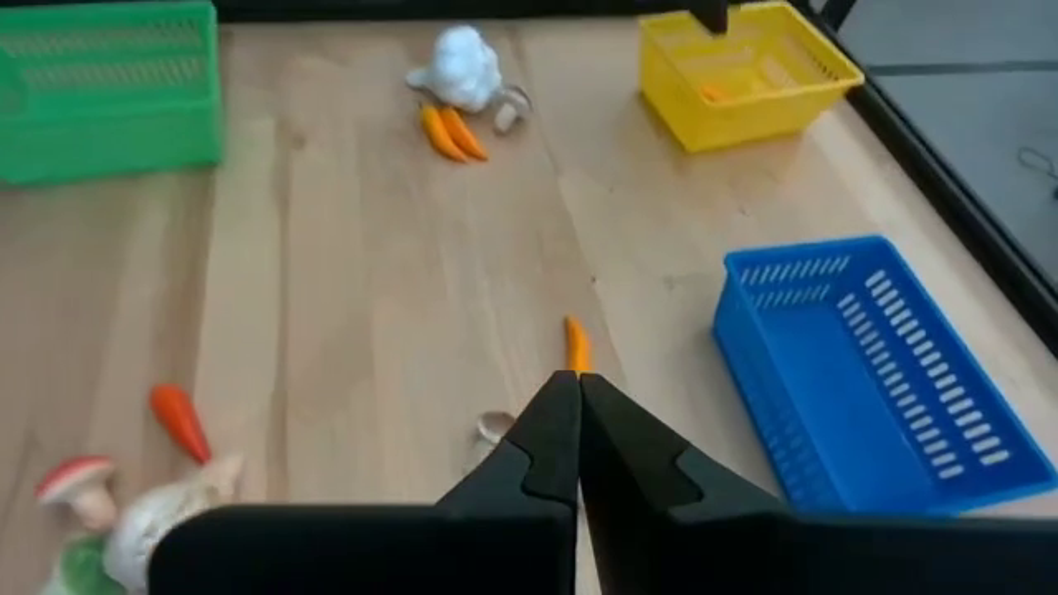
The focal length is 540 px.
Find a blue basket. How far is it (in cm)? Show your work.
Pixel: (890, 430)
Edges: (757, 431), (959, 339)
Size in the image = sqrt((959 - 757)**2 + (431 - 339)**2) = 222 px
Actual size ~ 11.8 cm
Depth = focal length * actual size / size in the image = 540 * 11.8 / 222 = 28.7 cm
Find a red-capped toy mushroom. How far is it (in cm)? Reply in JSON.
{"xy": [75, 481], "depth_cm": 23.1}
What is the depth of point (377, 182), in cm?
37.6
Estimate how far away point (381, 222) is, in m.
0.36
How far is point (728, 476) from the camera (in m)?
0.07
